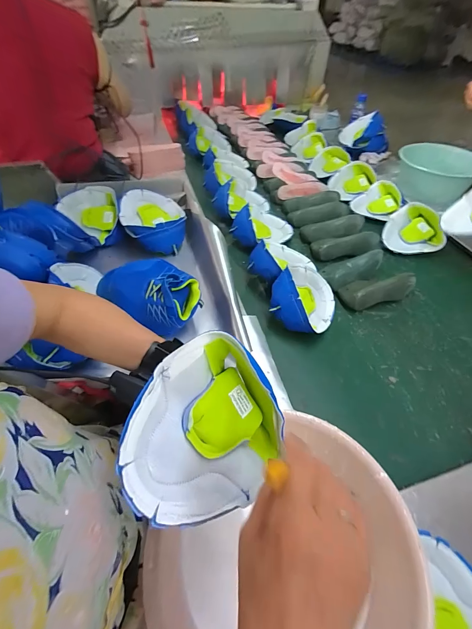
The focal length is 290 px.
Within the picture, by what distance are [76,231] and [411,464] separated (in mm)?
879

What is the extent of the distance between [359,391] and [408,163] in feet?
3.556

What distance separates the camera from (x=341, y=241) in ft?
2.992

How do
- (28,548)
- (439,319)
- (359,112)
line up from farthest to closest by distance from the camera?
(359,112), (439,319), (28,548)

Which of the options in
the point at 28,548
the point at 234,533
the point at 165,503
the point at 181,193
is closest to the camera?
the point at 28,548

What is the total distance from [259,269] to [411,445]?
1.682 ft

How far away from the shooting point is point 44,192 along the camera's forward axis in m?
0.861

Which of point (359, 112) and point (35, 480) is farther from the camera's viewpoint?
point (359, 112)

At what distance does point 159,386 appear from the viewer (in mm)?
300

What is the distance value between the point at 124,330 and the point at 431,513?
55.4cm

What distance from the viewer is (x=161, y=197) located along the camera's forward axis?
0.914 m

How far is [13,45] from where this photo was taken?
753 millimetres

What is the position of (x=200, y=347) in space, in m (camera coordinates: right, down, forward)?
(-0.038, 0.036, 0.314)

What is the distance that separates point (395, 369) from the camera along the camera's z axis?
67.5 centimetres

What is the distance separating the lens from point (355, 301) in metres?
0.779

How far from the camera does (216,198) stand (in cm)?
105.4

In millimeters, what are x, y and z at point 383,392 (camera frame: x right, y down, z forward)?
(324, 170, 639)

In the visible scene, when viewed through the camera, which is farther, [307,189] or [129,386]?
[307,189]

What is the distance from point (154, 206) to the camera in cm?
87.4

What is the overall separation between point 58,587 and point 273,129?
2.046 meters

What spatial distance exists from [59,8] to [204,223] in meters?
0.719

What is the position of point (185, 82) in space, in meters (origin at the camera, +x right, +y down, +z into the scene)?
(-0.297, -1.360, 1.714)

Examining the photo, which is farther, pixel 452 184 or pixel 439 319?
pixel 452 184
